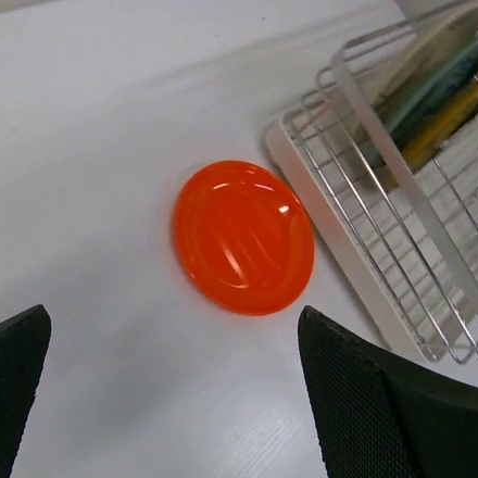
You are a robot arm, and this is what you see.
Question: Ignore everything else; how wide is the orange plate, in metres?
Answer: 0.149 m

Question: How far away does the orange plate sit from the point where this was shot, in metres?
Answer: 0.410 m

